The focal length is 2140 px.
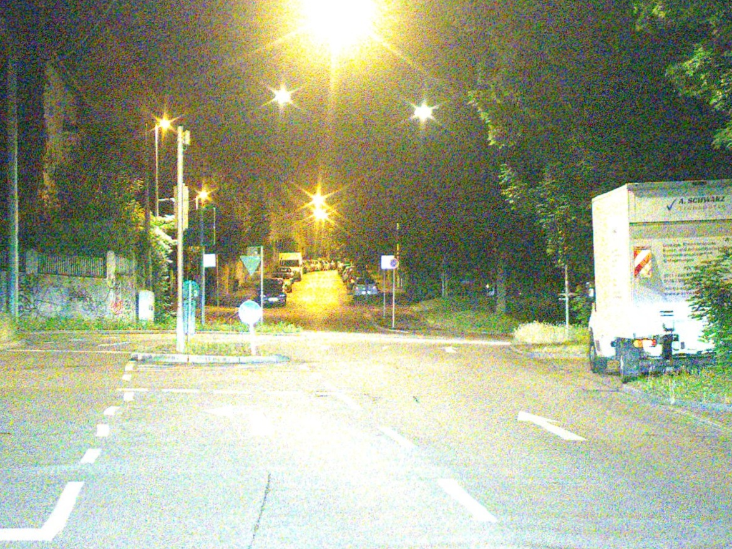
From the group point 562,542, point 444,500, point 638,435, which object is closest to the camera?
point 562,542

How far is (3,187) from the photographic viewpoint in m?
73.0

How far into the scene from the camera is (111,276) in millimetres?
72325

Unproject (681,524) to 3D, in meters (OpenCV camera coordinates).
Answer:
(2.07, 1.63, 14.03)

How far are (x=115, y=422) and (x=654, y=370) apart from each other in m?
12.8

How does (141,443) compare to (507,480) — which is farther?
(141,443)

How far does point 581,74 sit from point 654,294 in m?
11.5

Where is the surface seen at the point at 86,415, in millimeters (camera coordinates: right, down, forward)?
(-3067, 1544, 23411)

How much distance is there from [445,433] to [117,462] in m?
4.91

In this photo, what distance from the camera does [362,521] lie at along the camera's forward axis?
13.9 m

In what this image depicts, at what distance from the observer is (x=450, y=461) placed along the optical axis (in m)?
18.5

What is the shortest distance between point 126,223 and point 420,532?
62.5 m

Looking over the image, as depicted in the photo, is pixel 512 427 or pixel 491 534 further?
pixel 512 427

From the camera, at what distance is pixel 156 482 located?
16279mm

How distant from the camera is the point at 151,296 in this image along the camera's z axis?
75751mm

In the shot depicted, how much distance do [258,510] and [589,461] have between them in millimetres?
4998

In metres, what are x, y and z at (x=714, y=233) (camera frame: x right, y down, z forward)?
(5.13, -0.61, 31.59)

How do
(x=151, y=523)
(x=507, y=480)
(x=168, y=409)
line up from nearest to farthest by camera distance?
1. (x=151, y=523)
2. (x=507, y=480)
3. (x=168, y=409)

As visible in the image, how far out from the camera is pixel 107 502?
48.5 feet

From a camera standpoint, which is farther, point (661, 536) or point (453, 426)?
point (453, 426)

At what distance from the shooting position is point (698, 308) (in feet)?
104

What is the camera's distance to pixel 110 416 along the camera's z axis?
23.4m

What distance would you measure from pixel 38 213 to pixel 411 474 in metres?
52.8
